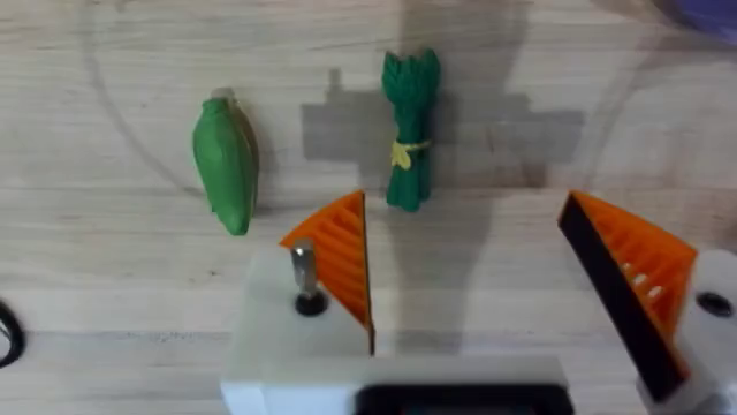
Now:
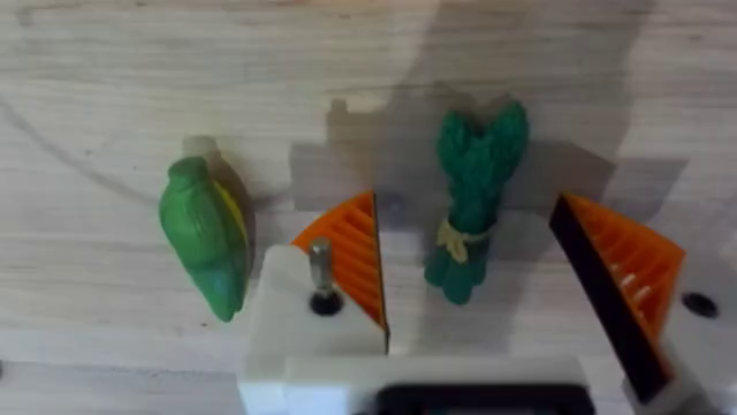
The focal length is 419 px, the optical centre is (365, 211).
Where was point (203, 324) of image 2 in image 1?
[214, 273]
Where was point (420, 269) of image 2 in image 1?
[385, 197]
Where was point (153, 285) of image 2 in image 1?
[174, 232]
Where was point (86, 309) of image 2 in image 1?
[115, 262]
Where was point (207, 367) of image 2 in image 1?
[213, 321]
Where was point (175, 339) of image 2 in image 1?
[187, 290]
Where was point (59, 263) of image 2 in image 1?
[100, 214]
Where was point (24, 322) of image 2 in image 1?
[58, 281]
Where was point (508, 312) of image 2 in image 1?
[459, 240]
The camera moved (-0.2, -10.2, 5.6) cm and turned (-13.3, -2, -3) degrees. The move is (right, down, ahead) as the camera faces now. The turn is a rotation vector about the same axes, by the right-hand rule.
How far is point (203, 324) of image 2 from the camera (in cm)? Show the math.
Same point in image 1: (214, 273)
Lens distortion: small
Corrected for the turn = (214, 273) rotated by (13.3, 2, 3) degrees = (231, 168)
Shift in y = 168 - 324 = -156 px
Pixels from centre = 168 - 211 = -43 px
Depth = (focal length * move down - pixels from centre * move ahead) / shift = (419 * (-10.2) - (-43) * 5.6) / (-156) = (-4273.8 - (-240.8)) / (-156) = -4033 / (-156) = 25.9 cm
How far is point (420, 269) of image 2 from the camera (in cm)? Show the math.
Same point in image 1: (385, 197)
Lens distortion: small
Corrected for the turn = (385, 197) rotated by (13.3, 2, 3) degrees = (404, 98)
Shift in y = 98 - 269 = -171 px
Pixels from centre = 98 - 211 = -113 px
Depth = (focal length * move down - pixels from centre * move ahead) / shift = (419 * (-10.2) - (-113) * 5.6) / (-171) = (-4273.8 - (-632.8)) / (-171) = -3641 / (-171) = 21.3 cm
